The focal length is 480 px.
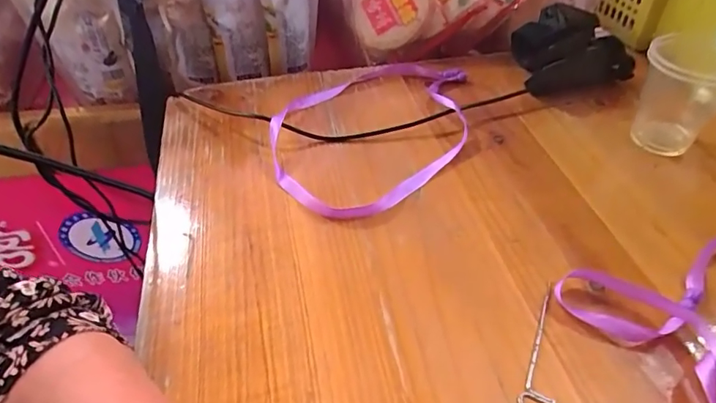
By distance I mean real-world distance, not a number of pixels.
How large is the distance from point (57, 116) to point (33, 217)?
0.19 metres

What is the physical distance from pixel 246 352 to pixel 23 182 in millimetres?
447

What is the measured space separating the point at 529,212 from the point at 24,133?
0.47 m

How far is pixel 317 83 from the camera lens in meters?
0.46

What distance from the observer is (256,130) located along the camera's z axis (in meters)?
0.40

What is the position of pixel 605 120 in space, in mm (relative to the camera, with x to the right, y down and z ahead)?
(220, -72, 423)

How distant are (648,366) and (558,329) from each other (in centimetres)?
4.7

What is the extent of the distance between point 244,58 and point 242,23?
0.04 m

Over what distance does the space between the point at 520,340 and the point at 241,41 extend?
391 mm

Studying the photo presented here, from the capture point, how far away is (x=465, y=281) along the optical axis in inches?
11.68

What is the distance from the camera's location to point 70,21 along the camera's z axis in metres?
0.45

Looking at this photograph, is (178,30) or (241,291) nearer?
(241,291)

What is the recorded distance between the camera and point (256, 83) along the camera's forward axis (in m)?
0.46

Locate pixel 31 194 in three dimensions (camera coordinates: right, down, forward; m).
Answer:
(-0.380, -0.008, 0.566)

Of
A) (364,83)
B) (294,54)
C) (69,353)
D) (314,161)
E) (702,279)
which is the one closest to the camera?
(69,353)

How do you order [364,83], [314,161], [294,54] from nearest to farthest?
[314,161]
[364,83]
[294,54]

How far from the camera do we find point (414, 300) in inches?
11.43

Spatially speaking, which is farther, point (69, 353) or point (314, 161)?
point (314, 161)

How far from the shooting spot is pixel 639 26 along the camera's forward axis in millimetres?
516

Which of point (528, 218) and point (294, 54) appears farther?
point (294, 54)

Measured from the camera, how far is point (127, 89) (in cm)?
49.5

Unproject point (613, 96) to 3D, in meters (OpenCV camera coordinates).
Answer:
(0.235, -0.097, 0.440)

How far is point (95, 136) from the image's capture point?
495mm
